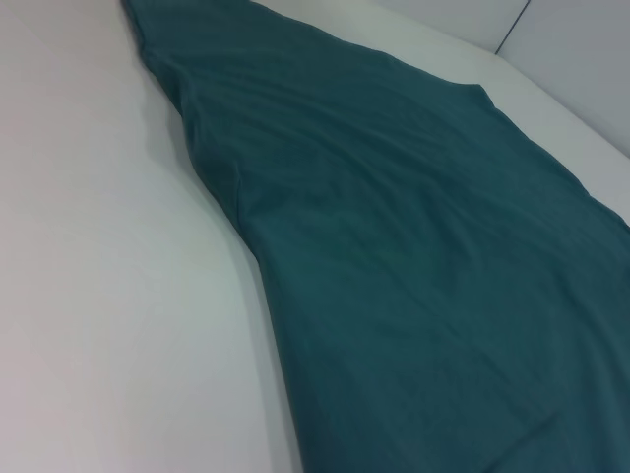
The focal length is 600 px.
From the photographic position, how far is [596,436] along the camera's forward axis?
322mm

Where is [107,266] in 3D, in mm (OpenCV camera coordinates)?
(-87, 11, 261)

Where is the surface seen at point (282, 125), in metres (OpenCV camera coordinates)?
(-0.020, -0.089, 0.461)

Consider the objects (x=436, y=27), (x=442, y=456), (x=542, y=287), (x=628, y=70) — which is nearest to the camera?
(x=442, y=456)

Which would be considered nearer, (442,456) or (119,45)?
(442,456)

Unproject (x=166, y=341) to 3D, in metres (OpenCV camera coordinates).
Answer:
(-0.057, 0.041, 0.244)

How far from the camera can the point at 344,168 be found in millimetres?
453

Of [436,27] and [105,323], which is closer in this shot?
[105,323]

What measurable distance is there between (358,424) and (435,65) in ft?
2.537

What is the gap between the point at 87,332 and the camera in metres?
0.229

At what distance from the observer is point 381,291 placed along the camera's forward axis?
1.102 feet

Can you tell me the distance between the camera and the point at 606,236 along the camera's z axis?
23.91 inches

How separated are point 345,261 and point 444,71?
2.157 ft

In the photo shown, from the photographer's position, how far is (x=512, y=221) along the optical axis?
52.2 cm

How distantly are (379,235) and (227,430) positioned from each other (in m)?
0.197

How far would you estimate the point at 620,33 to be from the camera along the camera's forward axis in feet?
3.544

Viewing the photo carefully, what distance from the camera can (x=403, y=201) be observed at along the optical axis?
45.2cm

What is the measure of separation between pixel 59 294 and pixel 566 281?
375mm

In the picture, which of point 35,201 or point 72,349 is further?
point 35,201

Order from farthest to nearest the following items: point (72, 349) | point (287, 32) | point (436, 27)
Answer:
point (436, 27) → point (287, 32) → point (72, 349)

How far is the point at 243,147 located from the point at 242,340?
17.2cm

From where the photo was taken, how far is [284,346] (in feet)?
0.898

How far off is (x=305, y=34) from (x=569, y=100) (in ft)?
2.204
